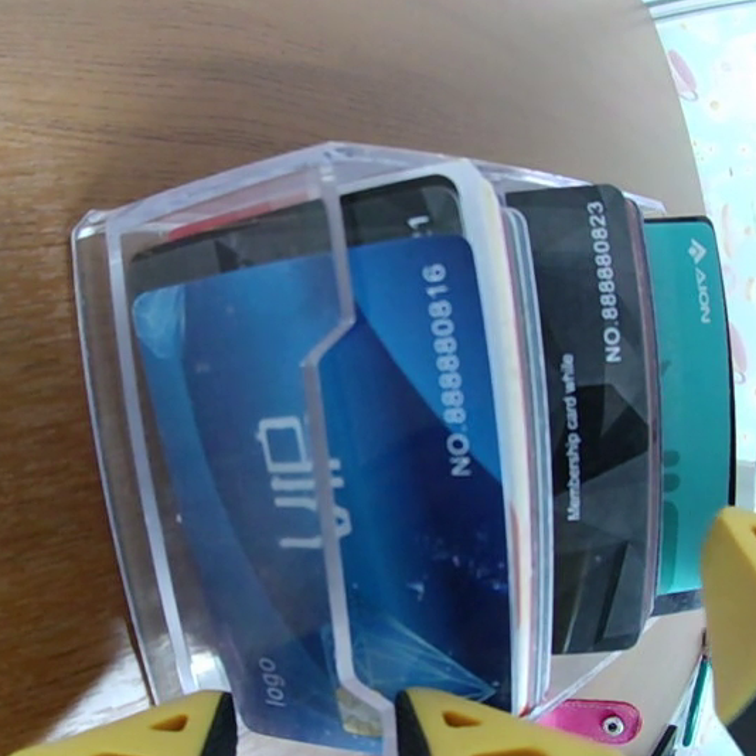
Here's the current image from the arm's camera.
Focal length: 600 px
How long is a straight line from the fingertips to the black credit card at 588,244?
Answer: ~3.3 inches.
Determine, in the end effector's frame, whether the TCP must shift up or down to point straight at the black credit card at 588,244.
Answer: Up.
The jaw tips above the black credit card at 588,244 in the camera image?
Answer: No.
